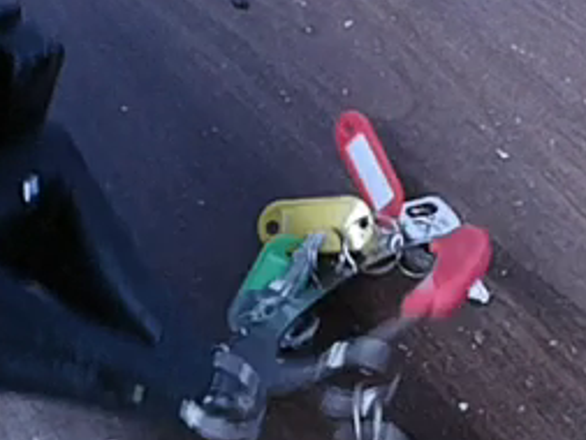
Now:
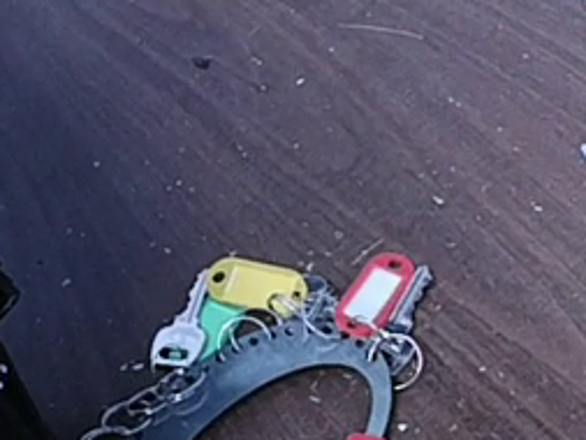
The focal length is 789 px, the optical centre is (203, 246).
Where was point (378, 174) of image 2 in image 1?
[436, 124]
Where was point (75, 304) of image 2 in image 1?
hidden
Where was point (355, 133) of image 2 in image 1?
[410, 79]
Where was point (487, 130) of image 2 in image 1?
[554, 80]
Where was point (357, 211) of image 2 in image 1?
[413, 164]
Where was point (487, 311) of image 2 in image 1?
[558, 278]
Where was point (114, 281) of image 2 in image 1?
[142, 235]
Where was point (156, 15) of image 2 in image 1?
out of view
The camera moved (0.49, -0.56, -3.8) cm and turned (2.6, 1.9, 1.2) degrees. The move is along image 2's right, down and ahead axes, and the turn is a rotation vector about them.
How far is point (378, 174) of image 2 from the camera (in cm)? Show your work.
Match in image 1: (436, 124)
Lens distortion: too large to triangulate
Depth ≈ 38.3 cm
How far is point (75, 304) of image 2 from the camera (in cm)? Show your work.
Match in image 1: hidden, so can't triangulate
Depth ≈ 39.0 cm
